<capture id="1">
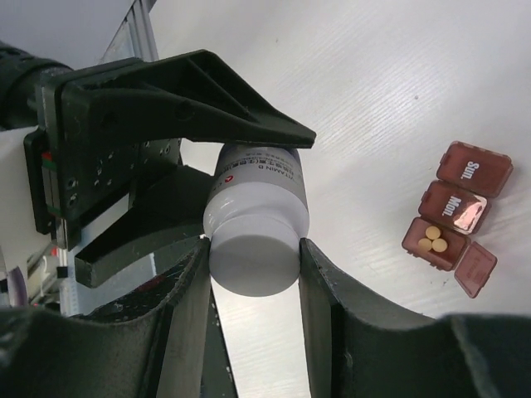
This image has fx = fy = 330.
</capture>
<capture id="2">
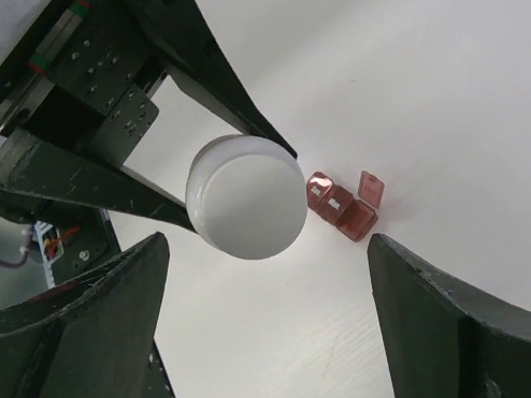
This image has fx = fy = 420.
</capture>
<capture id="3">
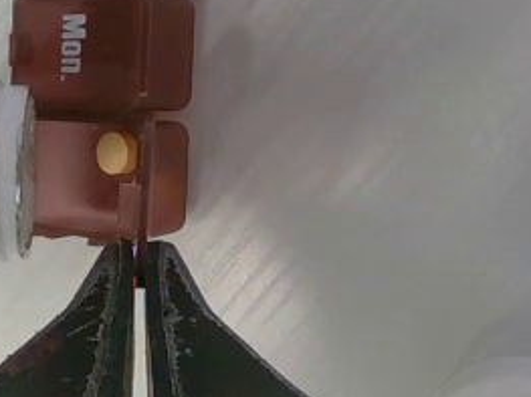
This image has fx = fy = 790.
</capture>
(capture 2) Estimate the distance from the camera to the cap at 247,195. 6 inches
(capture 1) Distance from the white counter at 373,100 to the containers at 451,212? 5 inches
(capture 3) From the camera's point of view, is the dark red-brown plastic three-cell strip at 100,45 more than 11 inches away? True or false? false
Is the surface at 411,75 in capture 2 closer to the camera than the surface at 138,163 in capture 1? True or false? false
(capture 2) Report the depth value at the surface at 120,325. 4 inches
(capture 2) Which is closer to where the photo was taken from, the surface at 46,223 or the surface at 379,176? the surface at 379,176
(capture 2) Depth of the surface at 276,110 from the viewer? 22 inches
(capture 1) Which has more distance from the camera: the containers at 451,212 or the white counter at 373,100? the white counter
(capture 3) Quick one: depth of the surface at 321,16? 7 inches
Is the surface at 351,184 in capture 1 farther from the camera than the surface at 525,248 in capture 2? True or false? false
